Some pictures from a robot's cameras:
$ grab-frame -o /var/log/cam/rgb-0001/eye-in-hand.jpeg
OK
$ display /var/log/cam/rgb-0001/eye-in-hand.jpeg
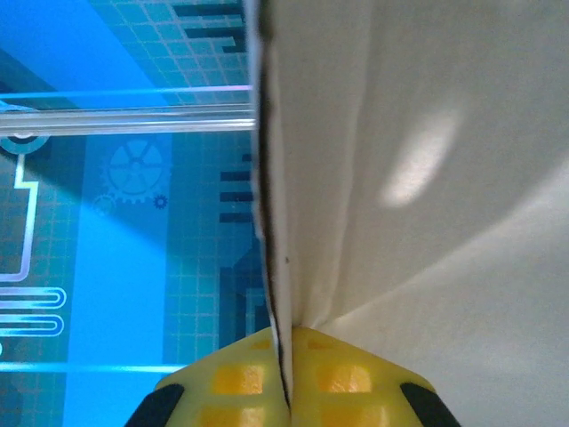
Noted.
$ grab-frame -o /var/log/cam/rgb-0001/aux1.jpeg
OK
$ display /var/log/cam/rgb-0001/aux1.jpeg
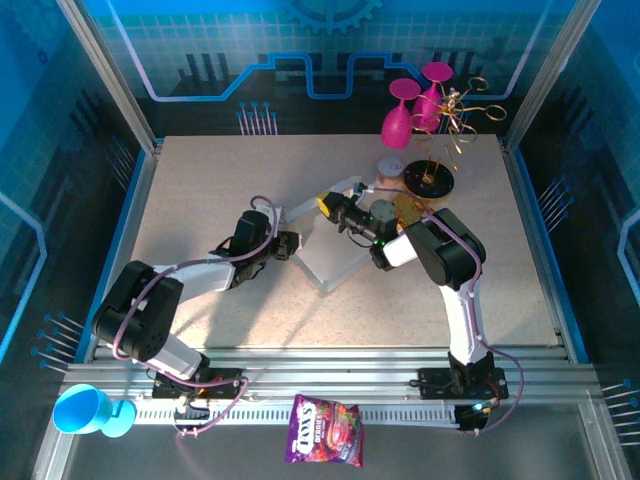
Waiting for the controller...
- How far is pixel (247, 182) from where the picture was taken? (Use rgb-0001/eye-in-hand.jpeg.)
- About 71.1 centimetres
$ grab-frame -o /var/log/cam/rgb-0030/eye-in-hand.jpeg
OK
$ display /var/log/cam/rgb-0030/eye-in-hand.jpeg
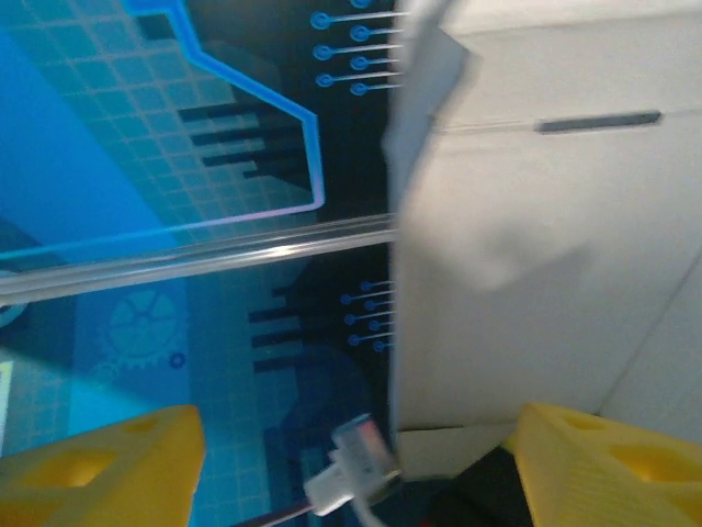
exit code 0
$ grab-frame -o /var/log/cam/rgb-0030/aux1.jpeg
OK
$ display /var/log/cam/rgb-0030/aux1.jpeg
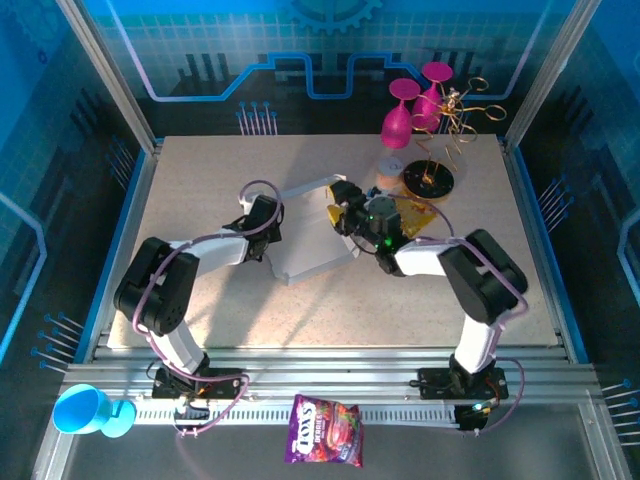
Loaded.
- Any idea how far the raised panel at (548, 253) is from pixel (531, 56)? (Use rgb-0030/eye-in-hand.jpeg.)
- About 8.3 centimetres
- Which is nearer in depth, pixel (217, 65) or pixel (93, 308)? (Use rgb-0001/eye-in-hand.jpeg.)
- Pixel (217, 65)
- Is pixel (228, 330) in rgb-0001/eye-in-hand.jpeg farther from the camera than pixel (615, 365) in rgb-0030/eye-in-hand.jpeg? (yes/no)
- Yes
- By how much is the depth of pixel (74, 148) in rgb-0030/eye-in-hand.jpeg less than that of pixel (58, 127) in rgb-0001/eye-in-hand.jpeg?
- 22.5 centimetres
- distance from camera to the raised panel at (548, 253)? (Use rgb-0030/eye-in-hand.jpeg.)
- About 17.7 centimetres
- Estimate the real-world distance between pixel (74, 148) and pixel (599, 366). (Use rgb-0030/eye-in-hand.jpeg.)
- About 57.9 centimetres
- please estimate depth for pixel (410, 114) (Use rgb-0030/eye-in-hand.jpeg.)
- About 12.1 centimetres
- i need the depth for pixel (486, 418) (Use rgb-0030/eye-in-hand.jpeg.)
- About 24.1 centimetres
